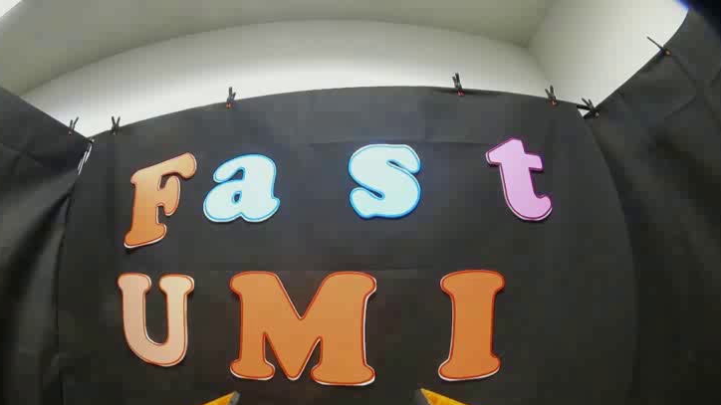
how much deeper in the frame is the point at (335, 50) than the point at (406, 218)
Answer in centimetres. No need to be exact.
77
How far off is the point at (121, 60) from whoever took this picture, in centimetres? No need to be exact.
172
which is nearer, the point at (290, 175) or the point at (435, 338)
point at (435, 338)
